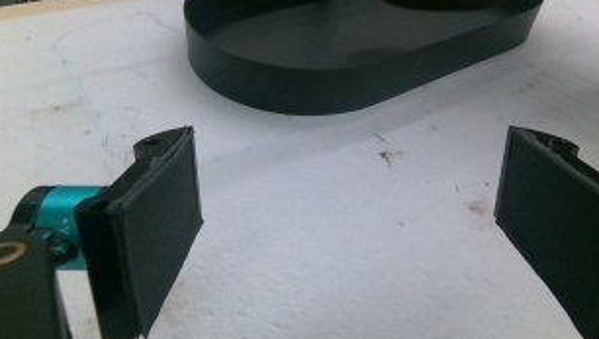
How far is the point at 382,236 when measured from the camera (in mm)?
184

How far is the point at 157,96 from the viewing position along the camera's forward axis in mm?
249

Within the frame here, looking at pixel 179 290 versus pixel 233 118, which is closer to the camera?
pixel 179 290

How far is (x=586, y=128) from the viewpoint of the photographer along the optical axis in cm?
25.0

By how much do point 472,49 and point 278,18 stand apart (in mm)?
144

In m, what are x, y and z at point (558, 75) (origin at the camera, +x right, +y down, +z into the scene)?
(0.186, -0.067, 0.295)

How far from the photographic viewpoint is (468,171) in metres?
0.217

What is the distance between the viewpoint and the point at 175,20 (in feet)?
1.054

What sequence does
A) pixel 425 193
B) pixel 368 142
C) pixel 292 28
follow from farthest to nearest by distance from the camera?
pixel 292 28 → pixel 368 142 → pixel 425 193

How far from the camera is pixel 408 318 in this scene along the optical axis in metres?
0.158

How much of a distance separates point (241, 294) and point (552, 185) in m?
0.115

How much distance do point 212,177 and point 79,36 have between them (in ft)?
0.572

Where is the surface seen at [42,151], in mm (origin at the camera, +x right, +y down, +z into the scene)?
(-126, -9, 211)

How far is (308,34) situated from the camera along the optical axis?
311 mm

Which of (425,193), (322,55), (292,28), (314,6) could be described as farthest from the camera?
(314,6)

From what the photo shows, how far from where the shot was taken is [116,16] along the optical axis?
32.1 cm

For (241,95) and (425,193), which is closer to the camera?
(425,193)

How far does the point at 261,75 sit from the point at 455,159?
4.44 inches

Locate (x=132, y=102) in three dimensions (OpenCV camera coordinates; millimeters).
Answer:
(-95, -38, 243)

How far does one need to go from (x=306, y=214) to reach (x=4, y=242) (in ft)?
0.434

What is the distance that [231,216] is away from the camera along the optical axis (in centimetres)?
18.8

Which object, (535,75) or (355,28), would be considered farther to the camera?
(355,28)

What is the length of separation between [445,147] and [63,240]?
19.6 cm
